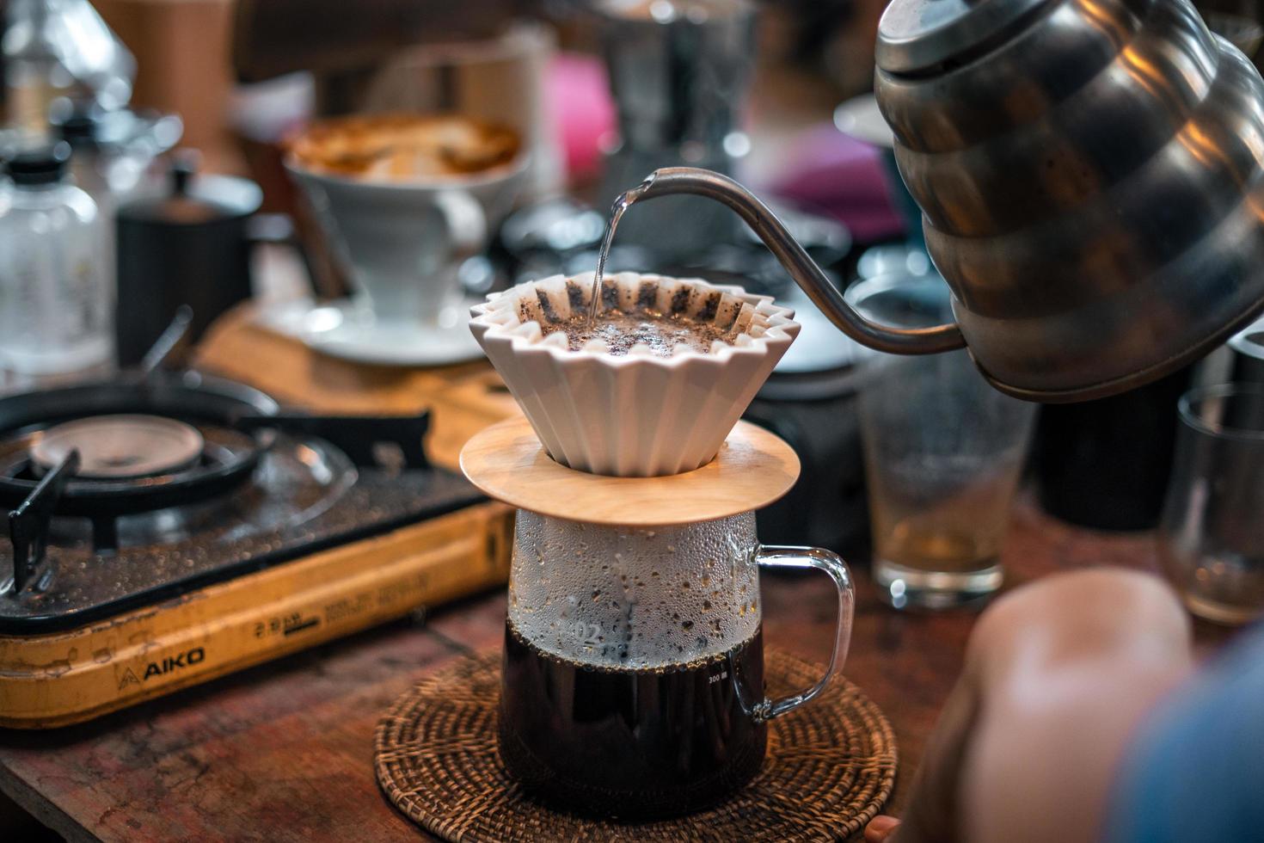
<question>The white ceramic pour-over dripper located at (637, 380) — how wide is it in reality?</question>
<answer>9.5 centimetres</answer>
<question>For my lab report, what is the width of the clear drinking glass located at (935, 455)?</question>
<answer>7.1 centimetres</answer>
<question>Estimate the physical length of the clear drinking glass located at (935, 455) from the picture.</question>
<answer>14.4 centimetres</answer>
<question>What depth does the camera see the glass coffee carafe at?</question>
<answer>70.9 centimetres</answer>
